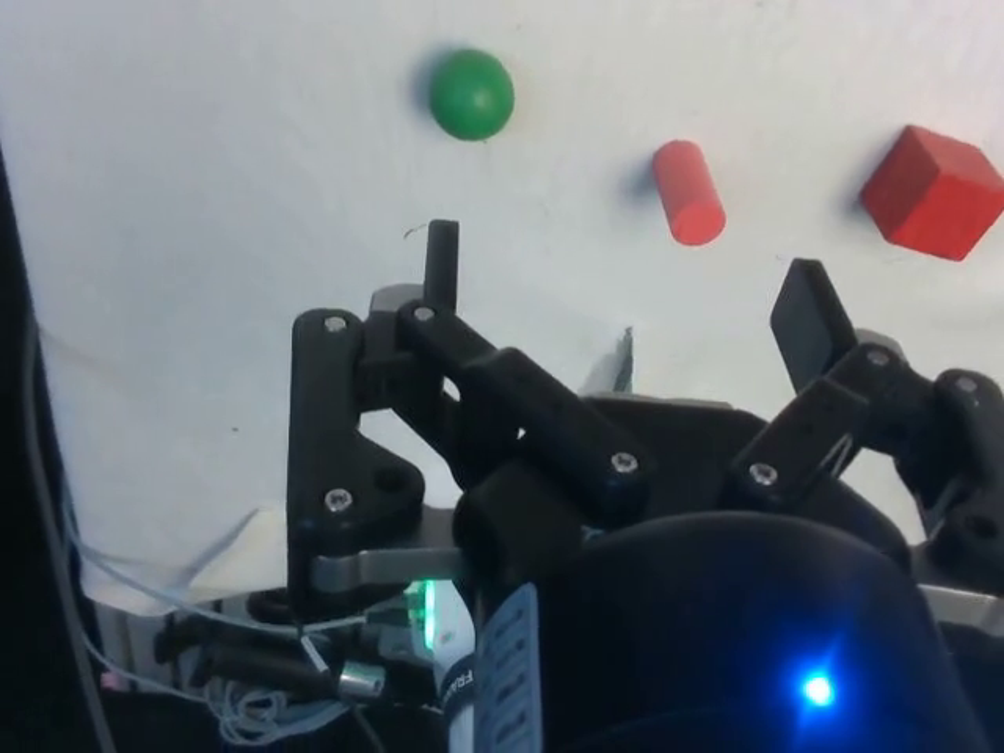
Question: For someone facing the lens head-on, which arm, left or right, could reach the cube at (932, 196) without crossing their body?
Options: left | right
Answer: left

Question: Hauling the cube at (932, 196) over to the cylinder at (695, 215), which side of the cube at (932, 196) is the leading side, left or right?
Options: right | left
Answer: left

